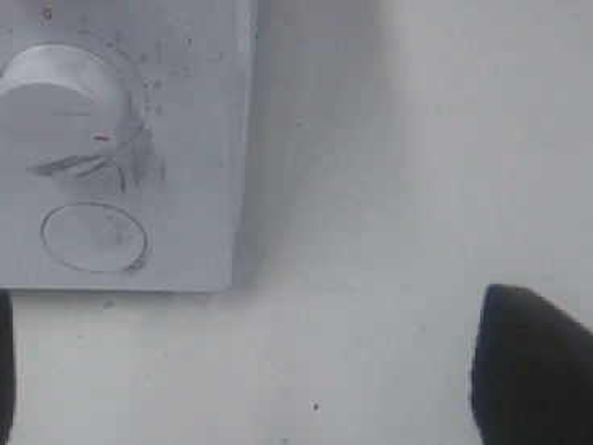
In terms of distance from the camera, by what margin does the point at (70, 252) exceed the timer knob at (57, 105)? Use inches. Roughly is fine. Number only.
=> 3
What's the depth to the button at (94, 236)? Use inches. Roughly is fine. Number only.
=> 11
At what distance from the camera does the point at (223, 255) appear? Use inches. Roughly is fine. Number only.
=> 11
Tell me if the point at (534, 245) is nearer to the camera than 5.7 inches.
=> no
Work out how far the point at (194, 20) is from the camera's viewpoint. Use inches. Roughly is fine. Number only.
=> 8
